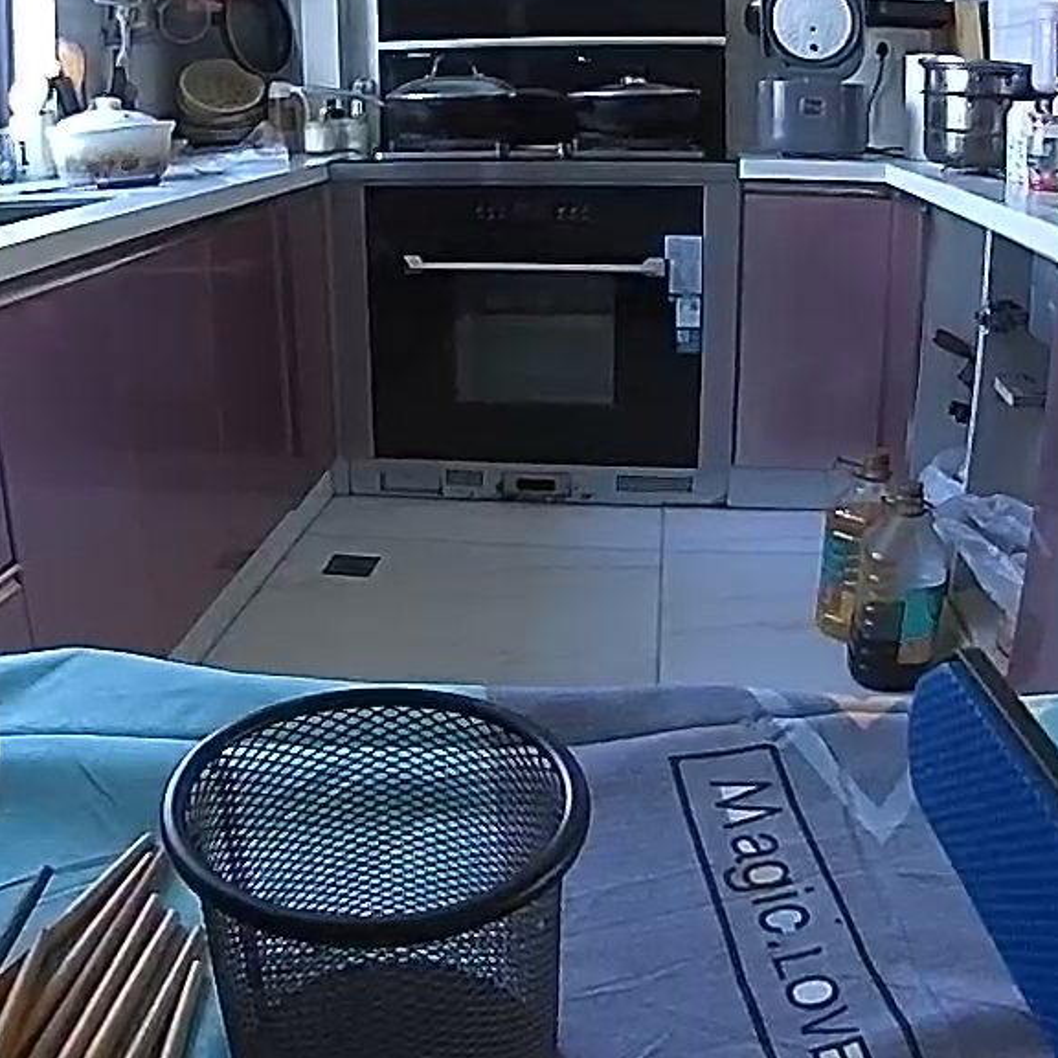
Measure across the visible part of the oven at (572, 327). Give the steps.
Actual size ≈ 79.9 cm
Edges: (363, 321), (731, 333)
Size in the image = √((731 − 363)² + (333 − 321)²) = 368 px
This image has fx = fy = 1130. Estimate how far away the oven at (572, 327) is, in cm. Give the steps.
Distance = focal length × actual size ÷ size in the image = 1130 × 79.9 ÷ 368 = 245.3 cm
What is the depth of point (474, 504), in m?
2.53
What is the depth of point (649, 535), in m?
2.34
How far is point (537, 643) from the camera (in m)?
1.91
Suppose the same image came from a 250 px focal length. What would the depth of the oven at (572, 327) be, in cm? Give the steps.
Distance = focal length × actual size ÷ size in the image = 250 × 79.9 ÷ 368 = 54.3 cm
